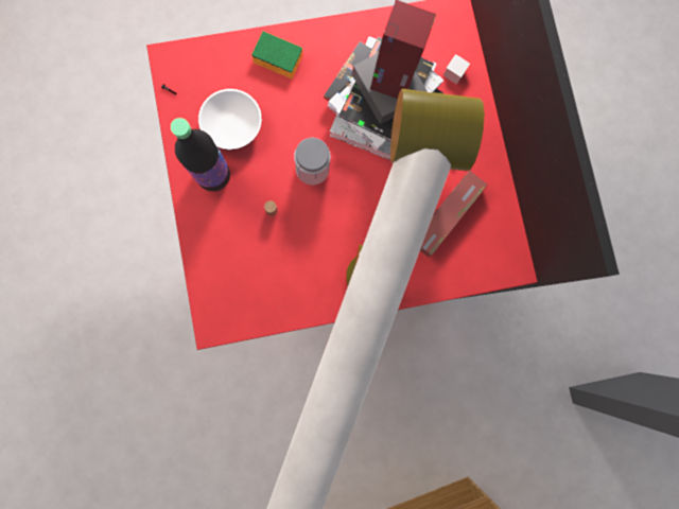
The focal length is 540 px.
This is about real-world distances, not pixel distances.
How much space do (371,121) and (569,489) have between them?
1691 millimetres

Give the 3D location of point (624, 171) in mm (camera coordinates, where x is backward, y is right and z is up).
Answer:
(-2220, 1169, 342)

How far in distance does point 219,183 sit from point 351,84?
1.170ft

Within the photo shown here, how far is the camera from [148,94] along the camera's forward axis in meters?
2.166

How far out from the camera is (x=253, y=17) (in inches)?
87.62

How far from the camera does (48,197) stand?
2.098m

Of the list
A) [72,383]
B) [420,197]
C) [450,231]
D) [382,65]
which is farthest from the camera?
[72,383]

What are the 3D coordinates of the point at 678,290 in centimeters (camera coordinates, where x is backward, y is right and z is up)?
(-217.0, 136.0, -14.3)

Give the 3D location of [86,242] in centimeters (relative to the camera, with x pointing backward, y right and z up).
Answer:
(-208.5, -97.5, 4.7)

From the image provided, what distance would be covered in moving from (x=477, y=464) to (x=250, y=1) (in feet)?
6.743

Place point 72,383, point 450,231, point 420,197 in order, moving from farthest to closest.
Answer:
1. point 72,383
2. point 450,231
3. point 420,197

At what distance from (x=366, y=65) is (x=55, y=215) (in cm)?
153.1

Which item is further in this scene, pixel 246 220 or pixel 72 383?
pixel 72 383

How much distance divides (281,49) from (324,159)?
300mm

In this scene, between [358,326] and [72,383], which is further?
[72,383]

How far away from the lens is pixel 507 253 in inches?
47.50

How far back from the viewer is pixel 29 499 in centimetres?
196.4

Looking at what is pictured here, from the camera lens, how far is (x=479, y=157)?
123.0 cm

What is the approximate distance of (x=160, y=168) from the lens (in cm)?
213.3

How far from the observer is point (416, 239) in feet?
1.908

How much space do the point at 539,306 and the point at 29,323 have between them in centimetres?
196.2

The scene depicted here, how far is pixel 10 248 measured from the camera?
206.8 centimetres
